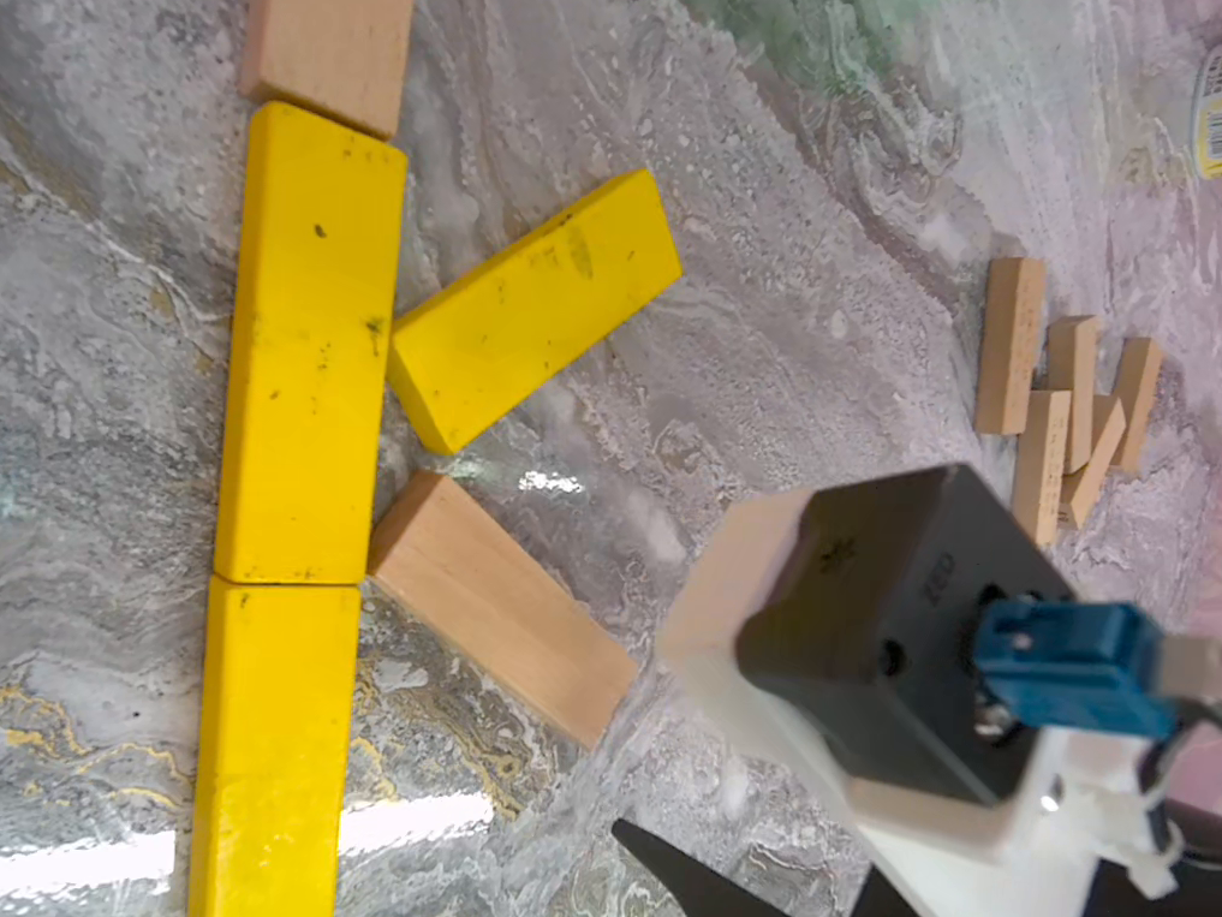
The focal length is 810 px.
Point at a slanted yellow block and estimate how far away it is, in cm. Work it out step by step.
Location: (534, 304)
Endpoints: (500, 252), (572, 361)
Apparent span = √((572 − 500)² + (361 − 252)²) = 131 px
Actual span ≈ 3.1 cm
Distance from the camera = focal length × actual span / apparent span = 810 × 3.1 / 131 = 19.2 cm
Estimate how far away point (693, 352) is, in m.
0.262
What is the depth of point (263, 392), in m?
0.164
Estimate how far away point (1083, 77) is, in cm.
40.7
